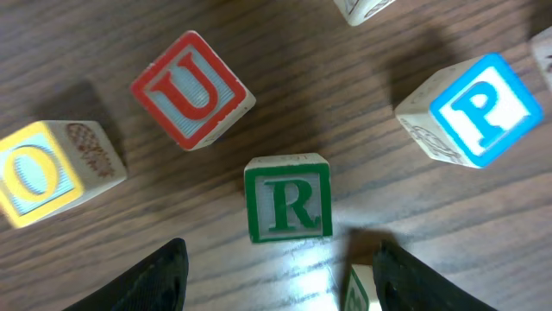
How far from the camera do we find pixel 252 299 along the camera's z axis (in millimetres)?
133

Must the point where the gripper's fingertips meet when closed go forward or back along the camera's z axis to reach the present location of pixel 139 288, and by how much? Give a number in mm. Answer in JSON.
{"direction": "back", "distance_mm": 29}

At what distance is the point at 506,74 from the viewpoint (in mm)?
93

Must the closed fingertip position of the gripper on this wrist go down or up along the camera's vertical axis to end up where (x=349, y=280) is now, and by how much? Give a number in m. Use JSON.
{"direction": "down", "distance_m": 0.025}

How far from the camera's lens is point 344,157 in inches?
4.97

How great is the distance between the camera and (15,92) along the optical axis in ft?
0.40

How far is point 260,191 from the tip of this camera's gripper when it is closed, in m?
0.02

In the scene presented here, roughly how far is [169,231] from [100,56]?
83mm

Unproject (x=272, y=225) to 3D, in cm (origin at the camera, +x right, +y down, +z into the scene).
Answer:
(-0.2, 2.5, 9.8)

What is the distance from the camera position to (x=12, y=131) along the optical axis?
0.407 ft

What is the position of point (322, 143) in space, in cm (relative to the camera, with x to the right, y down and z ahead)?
(2.0, -0.5, 12.6)

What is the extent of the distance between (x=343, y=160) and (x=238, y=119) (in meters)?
0.05

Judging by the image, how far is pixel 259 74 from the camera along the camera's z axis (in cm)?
12.2

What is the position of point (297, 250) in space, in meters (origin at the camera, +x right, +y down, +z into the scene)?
(0.009, 0.044, 0.131)

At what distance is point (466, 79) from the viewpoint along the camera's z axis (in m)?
0.09

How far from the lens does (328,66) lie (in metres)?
0.12

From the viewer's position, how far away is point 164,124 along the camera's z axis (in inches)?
3.74

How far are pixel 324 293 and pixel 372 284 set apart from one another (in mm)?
28

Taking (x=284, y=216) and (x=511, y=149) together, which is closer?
(x=284, y=216)

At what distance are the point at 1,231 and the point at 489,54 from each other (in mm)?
214

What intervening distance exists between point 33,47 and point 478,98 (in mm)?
178

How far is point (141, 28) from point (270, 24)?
0.06m

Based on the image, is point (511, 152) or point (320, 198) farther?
point (511, 152)

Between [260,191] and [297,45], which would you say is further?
[297,45]

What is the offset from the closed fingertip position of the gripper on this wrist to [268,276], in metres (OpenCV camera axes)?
(-0.004, 0.024, 0.037)
